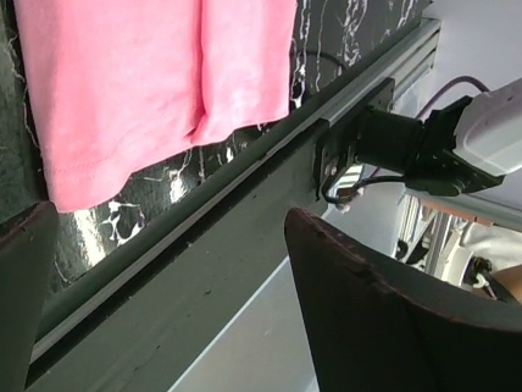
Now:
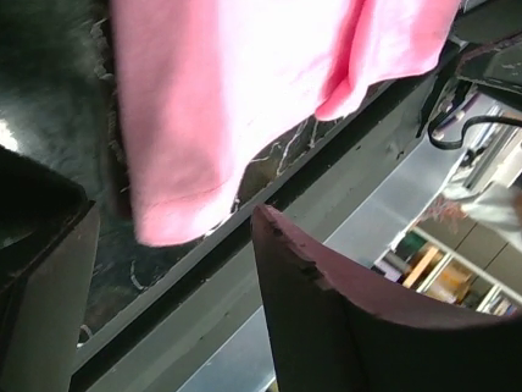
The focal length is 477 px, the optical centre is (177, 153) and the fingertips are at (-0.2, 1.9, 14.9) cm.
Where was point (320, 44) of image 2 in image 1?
[177, 84]
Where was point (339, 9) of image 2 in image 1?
[185, 61]
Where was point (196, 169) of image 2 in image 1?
[84, 142]
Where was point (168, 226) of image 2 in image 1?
[72, 192]
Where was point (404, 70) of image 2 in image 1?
[261, 117]
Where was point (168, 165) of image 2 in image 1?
[64, 137]
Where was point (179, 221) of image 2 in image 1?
[80, 188]
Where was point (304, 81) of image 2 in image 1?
[171, 109]
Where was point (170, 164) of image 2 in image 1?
[65, 136]
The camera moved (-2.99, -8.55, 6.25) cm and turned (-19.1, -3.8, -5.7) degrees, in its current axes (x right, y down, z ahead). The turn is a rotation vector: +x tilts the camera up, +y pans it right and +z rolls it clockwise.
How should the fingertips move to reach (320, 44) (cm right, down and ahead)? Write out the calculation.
In image 1: (177, 84)
Lens distortion: small
Without the rotation = (177, 84) rotated by (19.1, 3.8, 5.7) degrees = (227, -92)
Parallax in y = -92 − 44 = -136 px
Pixels from centre = -92 − 153 = -245 px
Depth = (focal length × move down − pixels from centre × move ahead) ÷ parallax = (477 × (-8.55) − (-245) × 6.25) ÷ (-136) = (-4078.35 − (-1531.25)) ÷ (-136) = -2547.1 ÷ (-136) = 18.7 cm
Right of the camera = (x − centre x) × depth ÷ focal length = (320 − 177) × 18.7 ÷ 477 = 5.6 cm
Down from the camera = (y − centre y) × depth ÷ focal length = (44 − 153) × 18.7 ÷ 477 = -4.3 cm
From the fingertips = (right, down, depth) − fingertips = (5.6, -4.3, 18.7) − (-0.2, 1.9, 14.9) = (5.8, -6.2, 3.8) cm
Would the fingertips close on that exact spot? no
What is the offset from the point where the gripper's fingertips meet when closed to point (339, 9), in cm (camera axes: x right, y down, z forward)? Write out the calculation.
In image 1: (185, 61)
Lens distortion: small
Without the rotation = (185, 61) rotated by (19.1, 3.8, 5.7) degrees = (239, -120)
Parallax in y = -120 − 9 = -129 px
Pixels from centre = -120 − 153 = -273 px
Depth = (focal length × move down − pixels from centre × move ahead) ÷ parallax = (477 × (-8.55) − (-273) × 6.25) ÷ (-129) = (-4078.35 − (-1706.25)) ÷ (-129) = -2372.1 ÷ (-129) = 18.4 cm
Right of the camera = (x − centre x) × depth ÷ focal length = (339 − 177) × 18.4 ÷ 477 = 6.2 cm
Down from the camera = (y − centre y) × depth ÷ focal length = (9 − 153) × 18.4 ÷ 477 = -5.6 cm
From the fingertips = (right, down, depth) − fingertips = (6.2, -5.6, 18.4) − (-0.2, 1.9, 14.9) = (6.4, -7.5, 3.5) cm
Would the fingertips close on that exact spot? no
